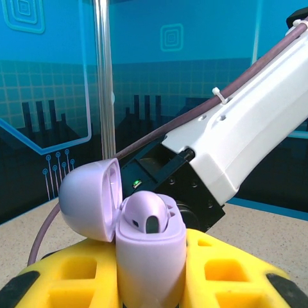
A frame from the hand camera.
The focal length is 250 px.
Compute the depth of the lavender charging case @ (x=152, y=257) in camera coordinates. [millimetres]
roughly 62 millimetres
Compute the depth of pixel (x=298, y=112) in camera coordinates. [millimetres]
roughly 196 millimetres
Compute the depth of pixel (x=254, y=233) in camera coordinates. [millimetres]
roughly 582 millimetres
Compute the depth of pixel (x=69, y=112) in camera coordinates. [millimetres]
roughly 805 millimetres
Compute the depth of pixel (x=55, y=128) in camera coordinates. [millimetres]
roughly 768 millimetres
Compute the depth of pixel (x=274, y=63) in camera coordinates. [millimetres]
roughly 197 millimetres
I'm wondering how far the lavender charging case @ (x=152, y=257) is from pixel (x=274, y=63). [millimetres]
roughly 191 millimetres
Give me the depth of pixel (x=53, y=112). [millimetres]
roughly 751 millimetres
